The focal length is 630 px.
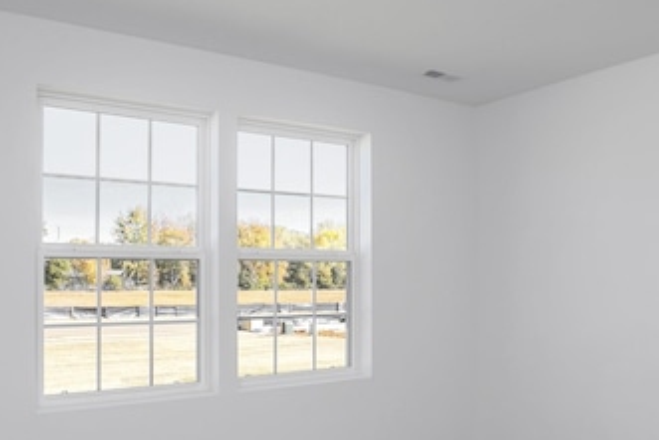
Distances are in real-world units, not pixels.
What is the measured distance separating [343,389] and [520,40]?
2.09m

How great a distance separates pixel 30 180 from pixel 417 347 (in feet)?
7.83

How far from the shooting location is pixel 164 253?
10.4 ft

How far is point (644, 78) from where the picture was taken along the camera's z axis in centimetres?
334

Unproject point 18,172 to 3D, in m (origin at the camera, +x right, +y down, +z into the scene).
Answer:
(-1.34, -0.20, 2.78)

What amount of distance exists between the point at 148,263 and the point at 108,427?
80 centimetres

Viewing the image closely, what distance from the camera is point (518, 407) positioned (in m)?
3.87

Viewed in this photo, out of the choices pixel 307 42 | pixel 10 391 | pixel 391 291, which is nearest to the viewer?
pixel 10 391

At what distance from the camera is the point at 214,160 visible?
10.9 feet

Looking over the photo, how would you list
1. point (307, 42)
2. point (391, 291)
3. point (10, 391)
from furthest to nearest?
1. point (391, 291)
2. point (307, 42)
3. point (10, 391)

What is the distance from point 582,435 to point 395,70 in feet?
7.61

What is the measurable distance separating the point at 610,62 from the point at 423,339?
1.92 meters

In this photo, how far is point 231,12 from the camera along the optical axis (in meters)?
2.82

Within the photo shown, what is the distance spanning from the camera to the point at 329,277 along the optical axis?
3781 mm

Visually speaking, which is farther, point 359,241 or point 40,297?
point 359,241

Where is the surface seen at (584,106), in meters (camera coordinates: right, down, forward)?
(1.47, -0.64, 3.64)

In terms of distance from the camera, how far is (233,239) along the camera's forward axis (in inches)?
132

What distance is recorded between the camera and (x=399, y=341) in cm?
385

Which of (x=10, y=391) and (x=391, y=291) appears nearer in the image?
(x=10, y=391)

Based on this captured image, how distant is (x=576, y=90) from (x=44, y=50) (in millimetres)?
2808

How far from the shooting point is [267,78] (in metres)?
3.48

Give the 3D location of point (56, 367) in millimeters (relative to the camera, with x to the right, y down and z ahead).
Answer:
(-1263, 690, 2903)
